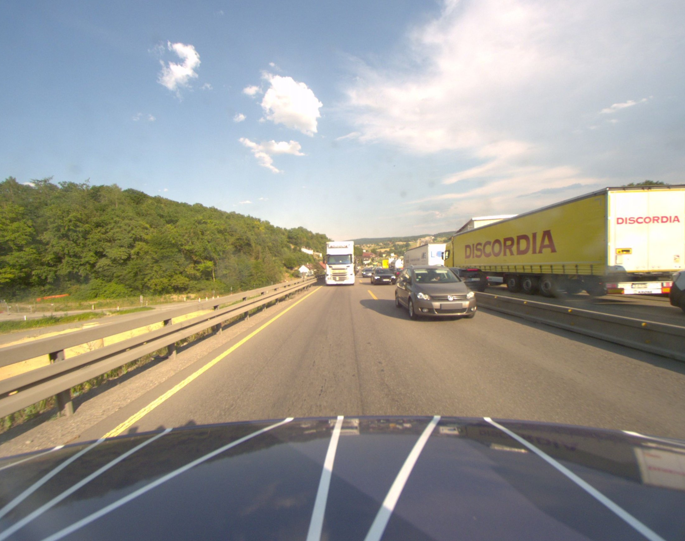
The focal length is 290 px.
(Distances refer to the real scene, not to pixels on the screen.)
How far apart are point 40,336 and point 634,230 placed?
2246 inches

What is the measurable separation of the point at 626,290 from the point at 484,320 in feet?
18.8

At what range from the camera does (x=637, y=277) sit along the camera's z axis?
31.3 ft

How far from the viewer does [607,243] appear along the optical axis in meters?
9.40

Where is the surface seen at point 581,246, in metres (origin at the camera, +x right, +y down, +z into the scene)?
(8.82, -0.86, 10.54)

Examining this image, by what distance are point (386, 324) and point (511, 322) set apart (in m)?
3.54

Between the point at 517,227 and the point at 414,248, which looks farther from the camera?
the point at 414,248

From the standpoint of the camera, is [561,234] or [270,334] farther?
[561,234]

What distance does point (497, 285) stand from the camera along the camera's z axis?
17.2 meters

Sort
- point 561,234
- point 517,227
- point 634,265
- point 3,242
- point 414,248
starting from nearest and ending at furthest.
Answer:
point 634,265, point 561,234, point 517,227, point 414,248, point 3,242

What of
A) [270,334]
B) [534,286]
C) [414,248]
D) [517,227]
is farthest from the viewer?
[414,248]

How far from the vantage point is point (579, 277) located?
10.7m

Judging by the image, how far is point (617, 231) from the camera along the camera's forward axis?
375 inches

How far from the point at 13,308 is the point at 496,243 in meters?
95.8

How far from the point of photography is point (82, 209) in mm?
76565

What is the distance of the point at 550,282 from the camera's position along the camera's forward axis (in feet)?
40.2

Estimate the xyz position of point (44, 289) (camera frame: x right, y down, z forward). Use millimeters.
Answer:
(-77688, 4977, 74092)

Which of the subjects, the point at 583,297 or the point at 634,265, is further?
the point at 583,297

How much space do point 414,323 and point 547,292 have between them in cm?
818

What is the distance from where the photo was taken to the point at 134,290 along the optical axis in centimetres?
7849

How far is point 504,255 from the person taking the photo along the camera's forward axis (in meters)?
15.7

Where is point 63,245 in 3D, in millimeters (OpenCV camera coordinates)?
(-69600, -6100, 71046)

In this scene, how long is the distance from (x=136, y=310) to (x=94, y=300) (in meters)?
19.8
